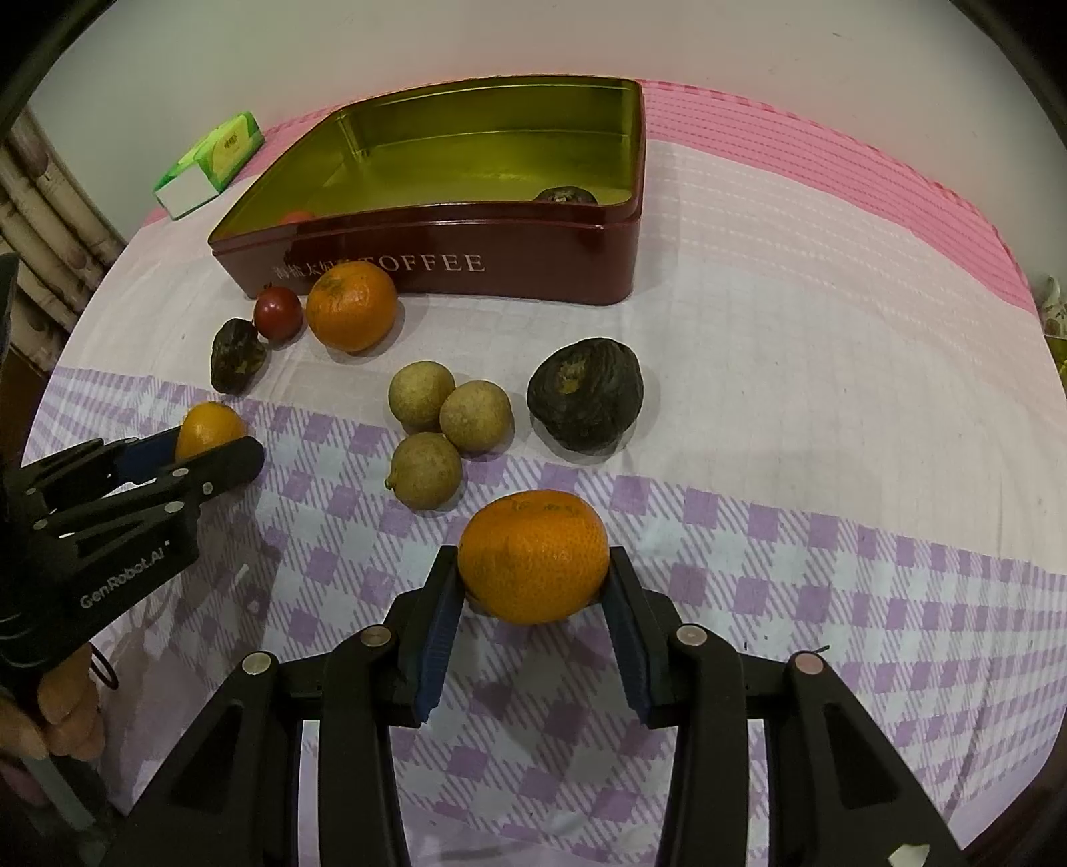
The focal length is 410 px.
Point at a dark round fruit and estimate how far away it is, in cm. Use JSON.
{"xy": [587, 393], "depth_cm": 12.6}
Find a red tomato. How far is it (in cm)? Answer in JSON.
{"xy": [279, 314], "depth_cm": 16.7}
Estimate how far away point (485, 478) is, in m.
0.146
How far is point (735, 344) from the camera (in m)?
0.154
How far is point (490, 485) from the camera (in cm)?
14.4
